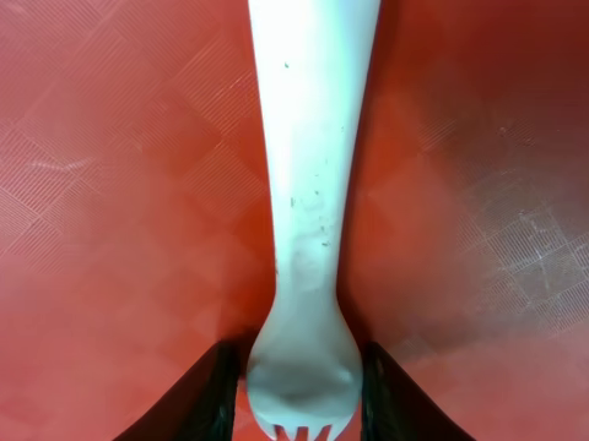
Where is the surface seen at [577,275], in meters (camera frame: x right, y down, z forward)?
(0.064, 0.012, 0.089)

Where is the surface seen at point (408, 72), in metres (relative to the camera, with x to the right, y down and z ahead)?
(0.019, -0.024, 0.065)

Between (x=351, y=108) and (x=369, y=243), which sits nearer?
(x=351, y=108)

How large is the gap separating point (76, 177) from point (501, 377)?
11.4 centimetres

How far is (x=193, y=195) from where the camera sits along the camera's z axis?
7.7 cm

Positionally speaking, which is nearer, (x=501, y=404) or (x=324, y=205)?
(x=324, y=205)

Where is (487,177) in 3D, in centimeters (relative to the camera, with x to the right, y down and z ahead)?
(3.7, -0.8, 7.6)

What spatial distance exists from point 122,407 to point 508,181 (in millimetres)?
111

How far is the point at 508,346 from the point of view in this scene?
0.328ft

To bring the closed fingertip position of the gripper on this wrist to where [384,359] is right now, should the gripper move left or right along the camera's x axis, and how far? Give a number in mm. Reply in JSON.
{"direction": "right", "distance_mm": 18}

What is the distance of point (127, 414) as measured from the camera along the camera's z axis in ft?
0.36

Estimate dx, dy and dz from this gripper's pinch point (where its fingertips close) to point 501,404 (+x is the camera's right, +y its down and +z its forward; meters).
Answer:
(0.059, 0.019, 0.017)

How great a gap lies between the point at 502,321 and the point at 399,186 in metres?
0.05

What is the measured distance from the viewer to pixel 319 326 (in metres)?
0.08

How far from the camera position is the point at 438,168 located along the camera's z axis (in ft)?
0.25

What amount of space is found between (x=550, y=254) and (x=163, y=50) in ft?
0.29

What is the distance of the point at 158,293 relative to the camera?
8.9 centimetres

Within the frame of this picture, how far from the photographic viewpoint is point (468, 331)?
0.10 m

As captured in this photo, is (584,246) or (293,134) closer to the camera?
(293,134)

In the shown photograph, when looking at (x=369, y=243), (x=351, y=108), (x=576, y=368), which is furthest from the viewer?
(x=576, y=368)

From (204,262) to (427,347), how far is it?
59 millimetres

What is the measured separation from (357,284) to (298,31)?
5.4 cm

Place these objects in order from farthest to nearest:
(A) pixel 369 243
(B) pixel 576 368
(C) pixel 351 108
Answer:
(B) pixel 576 368
(A) pixel 369 243
(C) pixel 351 108

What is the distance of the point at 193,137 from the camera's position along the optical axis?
2.81 inches

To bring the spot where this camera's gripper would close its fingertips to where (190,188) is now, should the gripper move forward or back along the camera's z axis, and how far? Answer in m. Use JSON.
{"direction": "back", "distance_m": 0.019}

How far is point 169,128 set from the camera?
70 millimetres

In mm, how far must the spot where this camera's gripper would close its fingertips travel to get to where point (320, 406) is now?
13
